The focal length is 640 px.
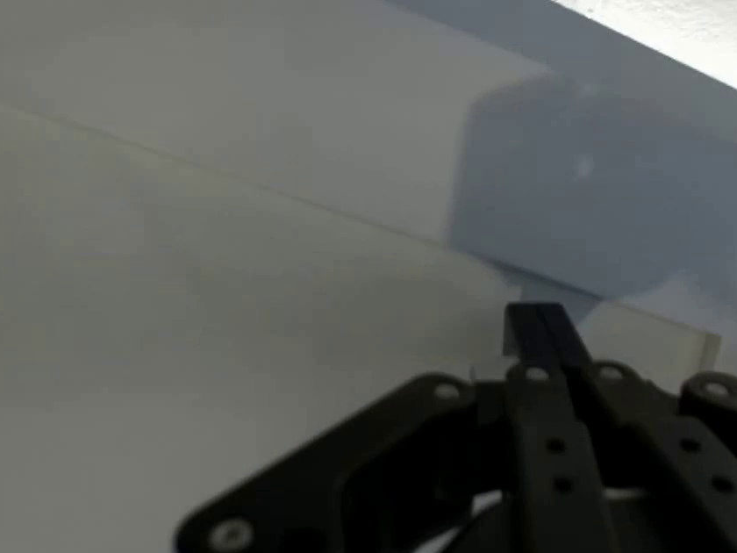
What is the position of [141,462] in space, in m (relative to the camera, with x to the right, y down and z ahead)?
(-0.063, 0.052, 0.186)

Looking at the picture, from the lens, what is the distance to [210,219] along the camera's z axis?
190mm

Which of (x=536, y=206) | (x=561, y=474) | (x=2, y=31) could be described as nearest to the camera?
(x=561, y=474)

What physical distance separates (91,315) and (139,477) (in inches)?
1.86

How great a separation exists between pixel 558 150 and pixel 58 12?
0.510ft

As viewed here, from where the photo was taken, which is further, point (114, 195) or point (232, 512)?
point (114, 195)

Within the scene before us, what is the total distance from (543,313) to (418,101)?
86 millimetres

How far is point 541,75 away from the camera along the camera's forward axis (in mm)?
216

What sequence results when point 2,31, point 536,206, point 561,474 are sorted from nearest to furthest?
1. point 561,474
2. point 2,31
3. point 536,206

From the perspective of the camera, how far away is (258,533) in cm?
8.7

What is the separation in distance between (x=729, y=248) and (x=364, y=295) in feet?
0.460

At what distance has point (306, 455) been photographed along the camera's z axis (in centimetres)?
10.3

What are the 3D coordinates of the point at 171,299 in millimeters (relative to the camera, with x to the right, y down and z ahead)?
(-56, 7, 188)

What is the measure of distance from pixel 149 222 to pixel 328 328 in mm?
59

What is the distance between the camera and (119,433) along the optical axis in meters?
0.185

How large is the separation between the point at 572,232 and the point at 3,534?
0.190 meters

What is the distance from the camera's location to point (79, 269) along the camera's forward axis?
183mm

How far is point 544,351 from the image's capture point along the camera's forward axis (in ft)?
0.445

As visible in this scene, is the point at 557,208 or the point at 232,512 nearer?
the point at 232,512

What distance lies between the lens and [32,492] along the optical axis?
180 millimetres

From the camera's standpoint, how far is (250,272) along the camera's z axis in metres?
0.192

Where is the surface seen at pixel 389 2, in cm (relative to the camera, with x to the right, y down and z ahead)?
(0.7, -8.7, 20.4)

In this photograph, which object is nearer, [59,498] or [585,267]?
[59,498]
